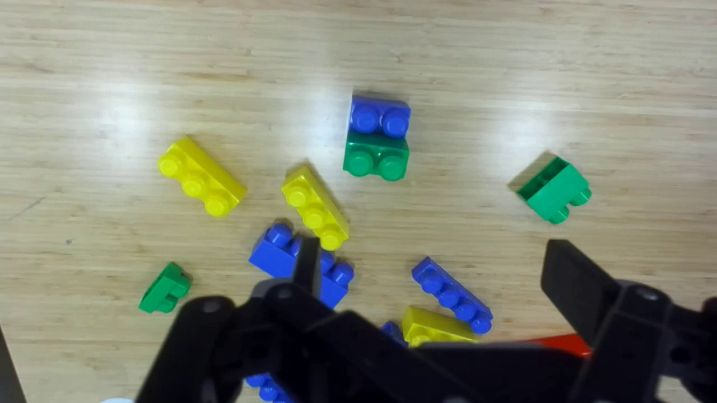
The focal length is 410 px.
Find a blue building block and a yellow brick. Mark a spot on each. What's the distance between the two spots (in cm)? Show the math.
Blue building block: pixel (439, 284), depth: about 51.7 cm
Yellow brick: pixel (185, 163), depth: about 44.3 cm
Difference in the image plane: about 32.2 cm
Depth difference = 51.7 - 44.3 = 7.4 cm
Total distance = sqrt(difference in the image plane^2 + depth difference^2) = sqrt(32.2^2 + 7.4^2) = 33.0 cm
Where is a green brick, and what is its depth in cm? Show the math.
Pixel: (377, 153)
Edge pixels: (344, 153), (407, 161)
Apparent span = sqrt((407 - 344)^2 + (161 - 153)^2) = 64 px
Real span: about 6.1 cm
Depth = focal length * real span / apparent span = 410 * 6.1 / 64 = 39.1 cm
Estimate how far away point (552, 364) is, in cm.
9.1
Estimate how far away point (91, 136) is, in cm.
47.1
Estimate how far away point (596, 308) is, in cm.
12.6
